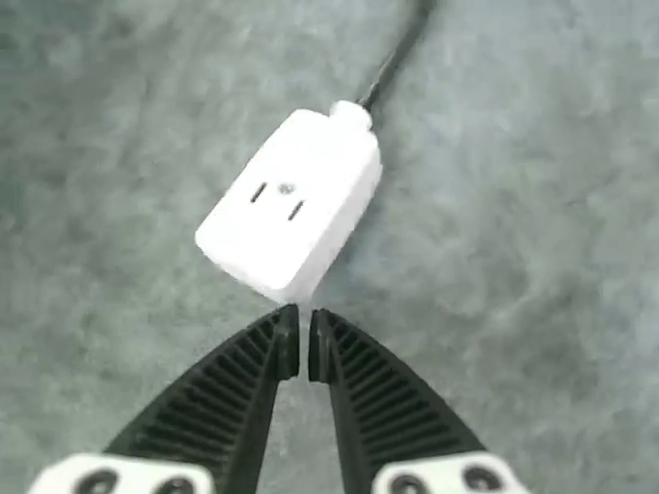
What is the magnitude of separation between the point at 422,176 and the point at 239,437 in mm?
97

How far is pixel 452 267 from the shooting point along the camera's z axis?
0.500ft

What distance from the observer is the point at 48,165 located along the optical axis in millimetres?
136

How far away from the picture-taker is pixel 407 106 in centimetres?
14.5

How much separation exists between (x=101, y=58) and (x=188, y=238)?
0.057m

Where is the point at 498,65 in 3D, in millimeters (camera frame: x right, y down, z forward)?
(50, -58, 147)

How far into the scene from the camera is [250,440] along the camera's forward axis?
0.295 ft

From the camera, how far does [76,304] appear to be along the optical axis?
0.461 feet

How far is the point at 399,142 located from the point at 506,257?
0.052 m

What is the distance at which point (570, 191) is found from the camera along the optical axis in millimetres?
154

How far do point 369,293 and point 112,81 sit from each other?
0.100m

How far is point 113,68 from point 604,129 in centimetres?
15.5

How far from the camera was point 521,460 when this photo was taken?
16.2 centimetres

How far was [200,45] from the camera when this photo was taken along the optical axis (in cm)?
13.7

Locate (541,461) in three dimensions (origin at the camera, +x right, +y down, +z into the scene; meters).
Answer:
(0.071, 0.075, 0.163)

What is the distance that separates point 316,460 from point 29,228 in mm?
114

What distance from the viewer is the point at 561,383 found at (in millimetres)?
161

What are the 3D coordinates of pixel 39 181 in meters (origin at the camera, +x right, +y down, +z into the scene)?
(-0.088, -0.019, 0.136)
